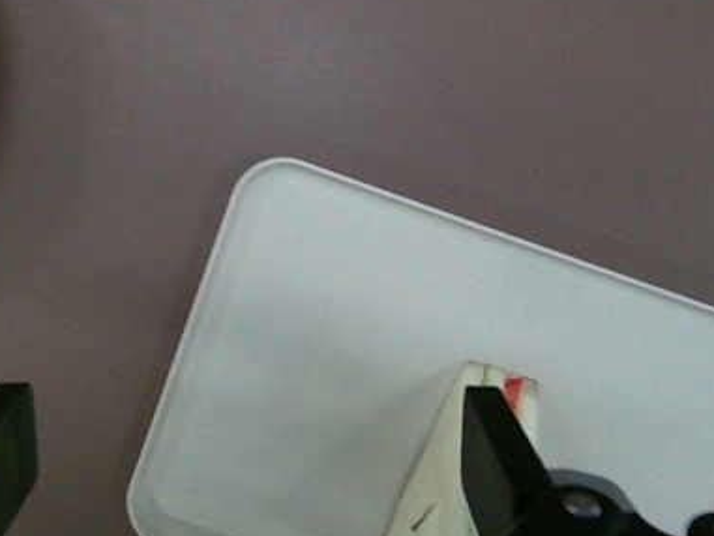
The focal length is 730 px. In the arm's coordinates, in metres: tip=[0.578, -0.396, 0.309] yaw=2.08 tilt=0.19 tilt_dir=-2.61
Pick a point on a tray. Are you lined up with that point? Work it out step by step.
Tray: pixel (321, 340)
Spot straight below the gripper: (290, 255)
Error right in the image ≈ 0.020 m
Error up in the image ≈ -0.055 m
Image right, in the arm's axes = (cos(yaw), sin(yaw)) = (cos(2.08), sin(2.08)) = (-0.487, 0.873)
Image up, in the arm's axes = (-sin(yaw), cos(yaw)) = (-0.873, -0.487)
Move = error right * image right + error up * image up = 0.020 * (-0.487, 0.873) + (-0.055) * (-0.873, -0.487) = (0.038, 0.044) m
New position = tip + move = (0.578, -0.396) + (0.038, 0.044) = (0.616, -0.352) m
Distance to move = sqrt(0.038^2 + 0.044^2) = 0.058 m
Lined up (within 0.02 m)? 0.058 >= 0.02, so no
